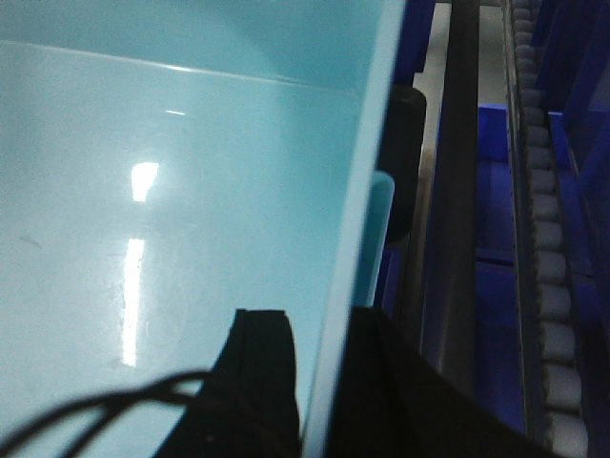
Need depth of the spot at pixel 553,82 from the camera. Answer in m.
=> 0.519 m
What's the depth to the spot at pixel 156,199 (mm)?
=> 204 mm
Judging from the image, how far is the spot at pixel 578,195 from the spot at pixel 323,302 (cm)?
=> 35.2 cm
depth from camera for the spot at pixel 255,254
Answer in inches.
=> 7.9 in
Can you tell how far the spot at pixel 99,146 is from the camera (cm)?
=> 20.8 cm
